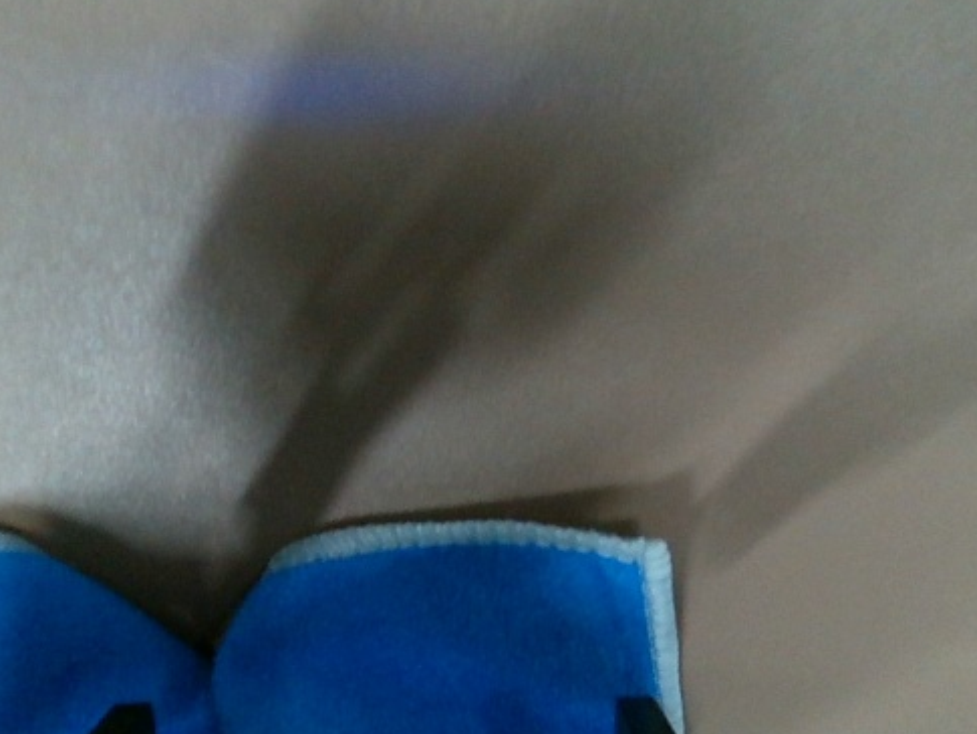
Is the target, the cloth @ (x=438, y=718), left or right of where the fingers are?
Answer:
right
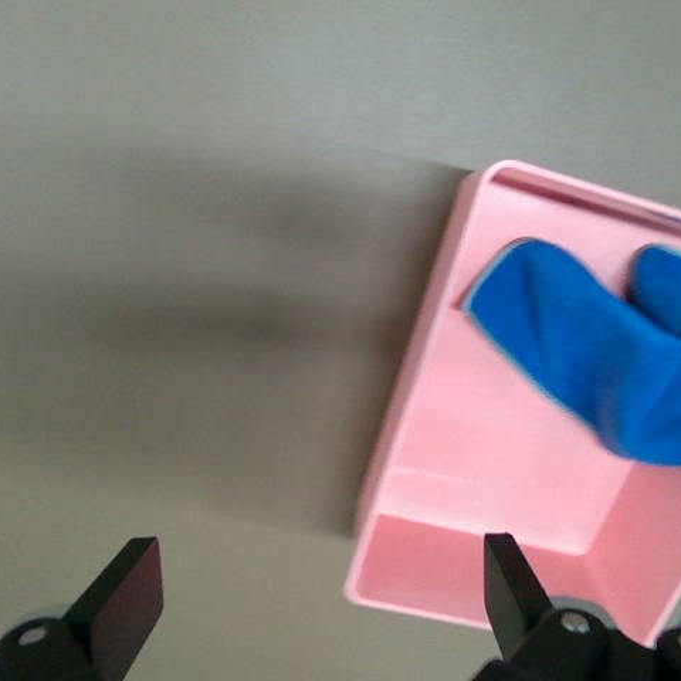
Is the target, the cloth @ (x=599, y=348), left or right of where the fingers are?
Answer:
right
